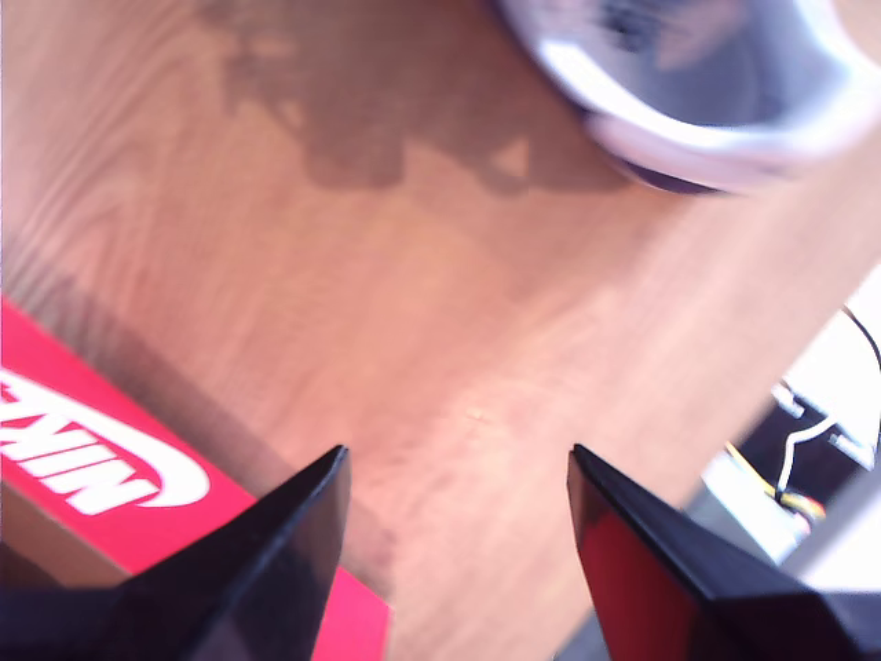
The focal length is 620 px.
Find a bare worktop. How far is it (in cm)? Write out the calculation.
Location: (415, 305)
Endpoints: (57, 330), (816, 330)
Apparent size = 816 - 57 = 759 px
Physical size ~ 33.9 cm
Depth = focal length * physical size / apparent size = 620 * 33.9 / 759 = 27.7 cm
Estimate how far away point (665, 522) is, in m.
0.10
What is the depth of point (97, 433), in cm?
24.5
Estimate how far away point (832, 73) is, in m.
0.17
